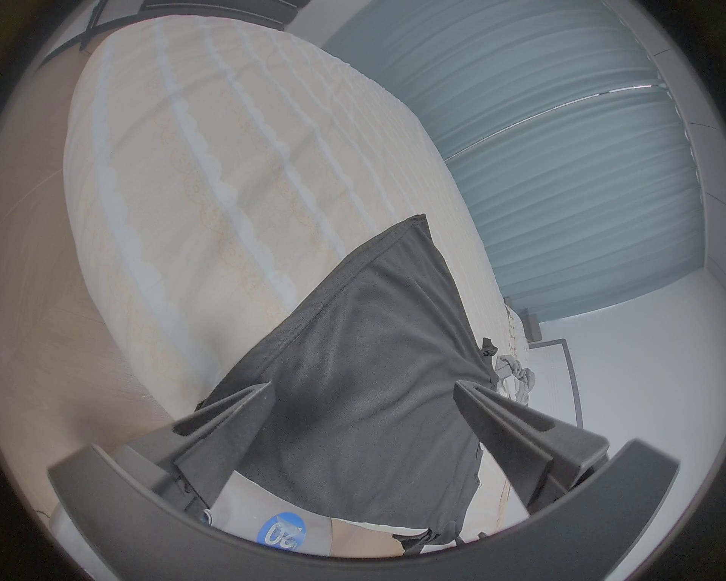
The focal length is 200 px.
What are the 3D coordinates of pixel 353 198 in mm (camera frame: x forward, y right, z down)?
(235, -11, -117)

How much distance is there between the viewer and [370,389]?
173mm

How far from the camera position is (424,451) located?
209 millimetres

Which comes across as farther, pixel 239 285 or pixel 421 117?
pixel 421 117

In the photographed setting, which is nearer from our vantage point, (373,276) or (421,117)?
(373,276)

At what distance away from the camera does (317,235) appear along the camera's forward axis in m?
0.180

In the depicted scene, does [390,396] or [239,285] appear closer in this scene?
[239,285]

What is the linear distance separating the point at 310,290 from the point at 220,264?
0.073 m

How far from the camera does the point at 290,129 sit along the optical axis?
0.179 meters

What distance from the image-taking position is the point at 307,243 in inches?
6.73

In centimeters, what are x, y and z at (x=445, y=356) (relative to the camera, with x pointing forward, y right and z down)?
(30.0, 13.7, 11.0)

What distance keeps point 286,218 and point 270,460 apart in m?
0.189

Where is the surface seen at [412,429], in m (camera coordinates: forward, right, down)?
(0.203, 0.061, 0.169)

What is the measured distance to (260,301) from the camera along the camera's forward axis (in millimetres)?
130

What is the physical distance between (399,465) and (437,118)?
5.997 feet

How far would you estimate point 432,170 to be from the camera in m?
0.647

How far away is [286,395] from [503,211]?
5.711 ft

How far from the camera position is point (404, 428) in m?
0.193

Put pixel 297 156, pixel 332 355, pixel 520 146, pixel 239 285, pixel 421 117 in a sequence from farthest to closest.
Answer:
pixel 421 117 → pixel 520 146 → pixel 297 156 → pixel 332 355 → pixel 239 285

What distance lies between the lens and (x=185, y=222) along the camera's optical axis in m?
0.098

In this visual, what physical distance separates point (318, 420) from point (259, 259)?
0.129m

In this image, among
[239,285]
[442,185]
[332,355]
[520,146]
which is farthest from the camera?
[520,146]

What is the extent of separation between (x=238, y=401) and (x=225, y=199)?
13.6 cm
